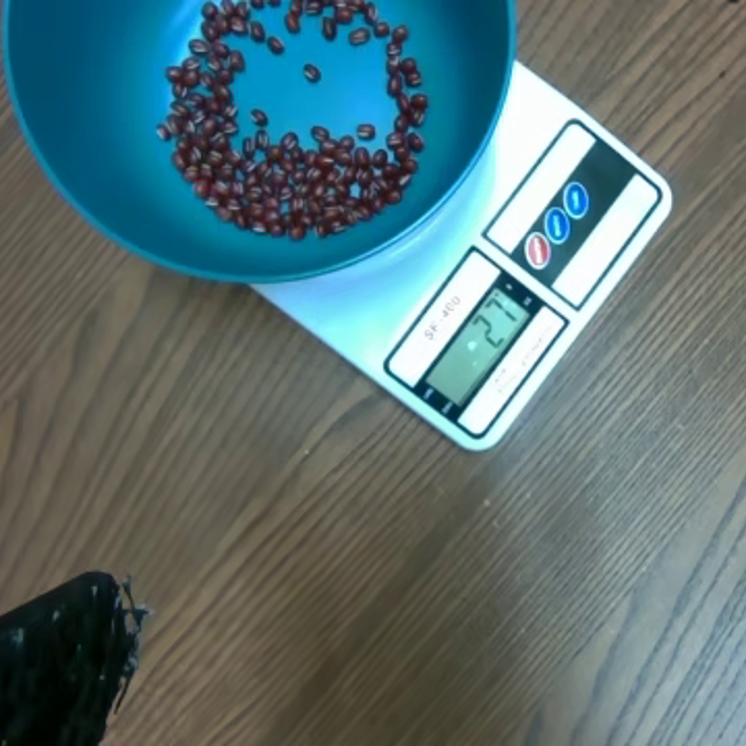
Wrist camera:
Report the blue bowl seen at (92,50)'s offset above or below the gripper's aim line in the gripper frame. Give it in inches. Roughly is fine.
It's 3 inches up in the gripper's frame.

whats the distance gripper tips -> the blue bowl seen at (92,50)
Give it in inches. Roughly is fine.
approx 10 inches

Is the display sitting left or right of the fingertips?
Right for the display.

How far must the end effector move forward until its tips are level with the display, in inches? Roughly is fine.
8 inches more.

